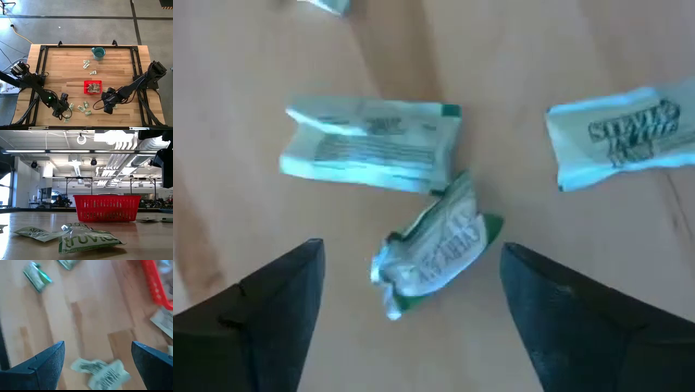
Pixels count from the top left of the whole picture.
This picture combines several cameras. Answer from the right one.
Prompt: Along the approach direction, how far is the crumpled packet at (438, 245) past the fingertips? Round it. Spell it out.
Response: One centimetre

